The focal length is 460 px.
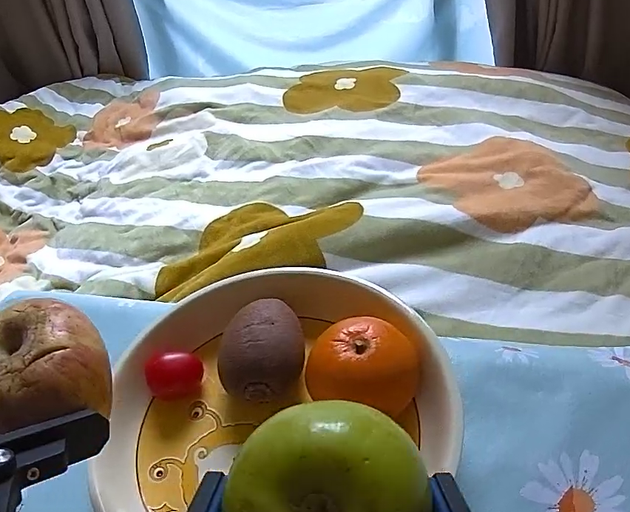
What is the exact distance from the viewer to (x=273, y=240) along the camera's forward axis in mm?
610

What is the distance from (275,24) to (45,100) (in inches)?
29.19

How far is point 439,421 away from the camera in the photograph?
0.202 metres

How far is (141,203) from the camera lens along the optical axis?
80.8 centimetres

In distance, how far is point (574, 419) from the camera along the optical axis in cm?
21.3

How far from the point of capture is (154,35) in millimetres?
1404

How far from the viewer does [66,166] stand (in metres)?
0.996

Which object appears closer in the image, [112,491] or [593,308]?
[112,491]

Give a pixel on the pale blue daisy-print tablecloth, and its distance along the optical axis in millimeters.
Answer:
(620, 457), 190 millimeters

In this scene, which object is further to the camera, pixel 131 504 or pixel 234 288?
pixel 234 288

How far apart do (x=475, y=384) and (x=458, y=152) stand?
0.598 m

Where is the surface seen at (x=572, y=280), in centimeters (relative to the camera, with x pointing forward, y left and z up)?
(51.7, -32.8, -1.4)

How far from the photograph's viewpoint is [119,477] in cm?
20.8

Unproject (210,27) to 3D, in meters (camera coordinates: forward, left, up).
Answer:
(1.370, 0.342, 0.789)

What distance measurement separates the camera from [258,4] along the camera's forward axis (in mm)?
1299

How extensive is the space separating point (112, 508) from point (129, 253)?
576mm

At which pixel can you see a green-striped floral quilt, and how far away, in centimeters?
[398, 198], 65.5 centimeters

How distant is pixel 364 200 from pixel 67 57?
126.6cm
